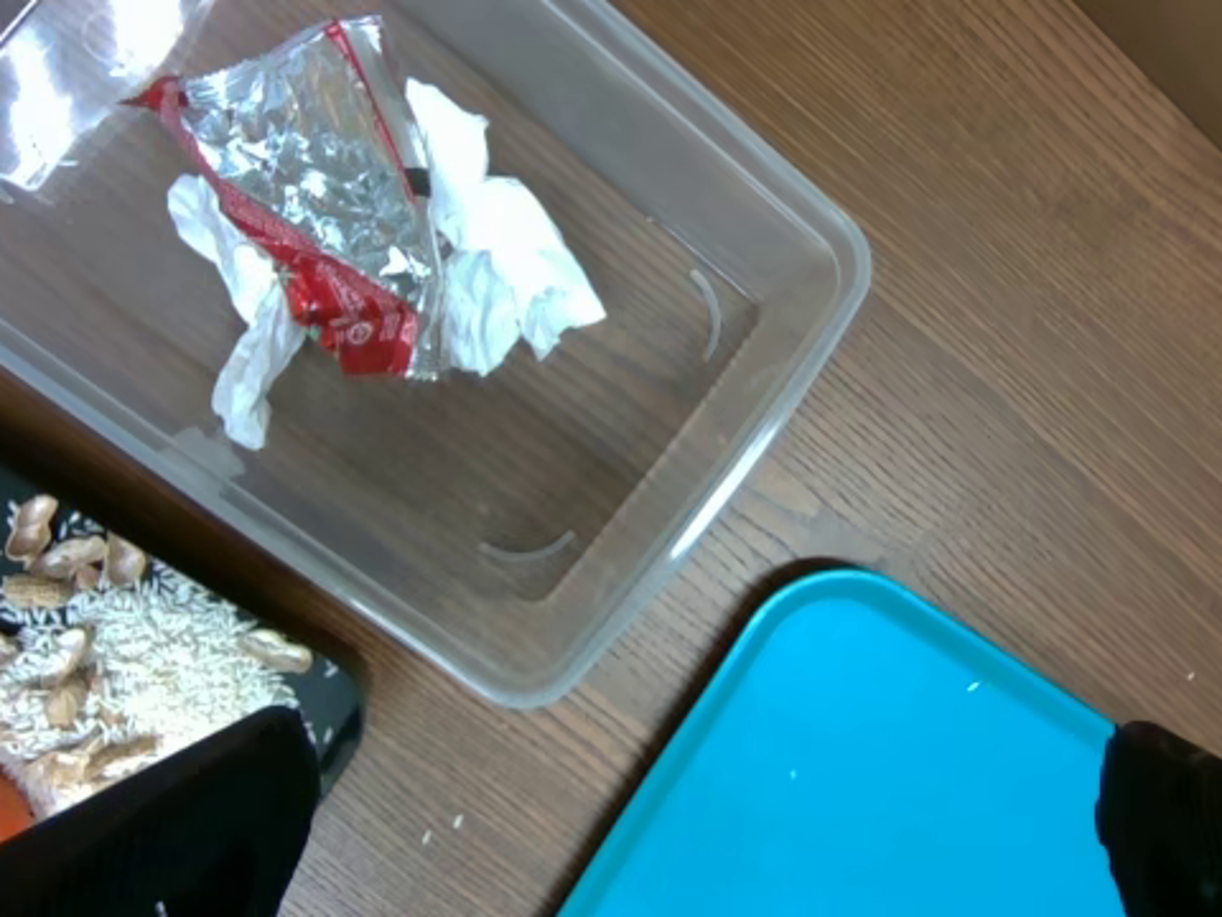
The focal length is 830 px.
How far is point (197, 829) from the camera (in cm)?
7.4
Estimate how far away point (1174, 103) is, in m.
0.390
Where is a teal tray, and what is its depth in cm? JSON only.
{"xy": [869, 785], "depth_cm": 36.5}
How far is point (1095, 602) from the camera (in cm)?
38.6
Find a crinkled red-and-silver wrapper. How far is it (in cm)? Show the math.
Location: (291, 126)
Edge pixels: (255, 58), (367, 373)
Size in pixels = √((367 - 255)² + (373 - 58)²) = 334 px
Physical size ≈ 10.7 cm
Distance = focal length · physical size / size in pixels = 830 · 10.7 / 334 = 26.6 cm
